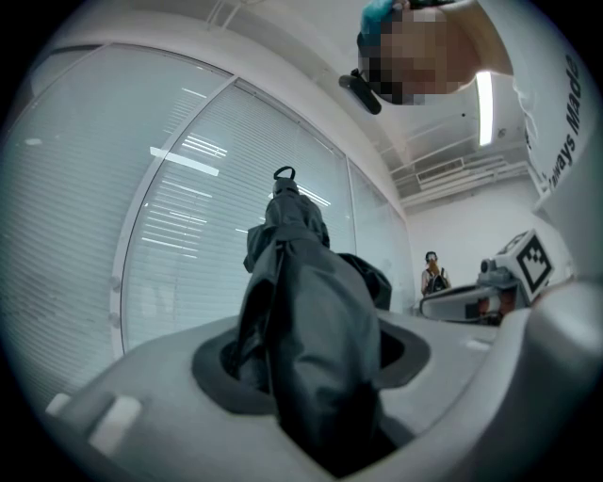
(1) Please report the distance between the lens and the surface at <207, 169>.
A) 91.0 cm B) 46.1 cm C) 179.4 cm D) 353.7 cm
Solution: B
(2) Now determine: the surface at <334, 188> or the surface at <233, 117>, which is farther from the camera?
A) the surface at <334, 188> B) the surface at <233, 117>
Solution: A
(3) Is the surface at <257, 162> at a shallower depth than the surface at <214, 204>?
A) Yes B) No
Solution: B
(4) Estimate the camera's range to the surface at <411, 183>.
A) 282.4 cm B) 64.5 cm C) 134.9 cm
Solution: A
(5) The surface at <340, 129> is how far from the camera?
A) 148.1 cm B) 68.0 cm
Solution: A
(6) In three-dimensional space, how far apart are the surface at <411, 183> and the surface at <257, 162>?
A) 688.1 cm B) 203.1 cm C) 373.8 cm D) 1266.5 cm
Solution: C
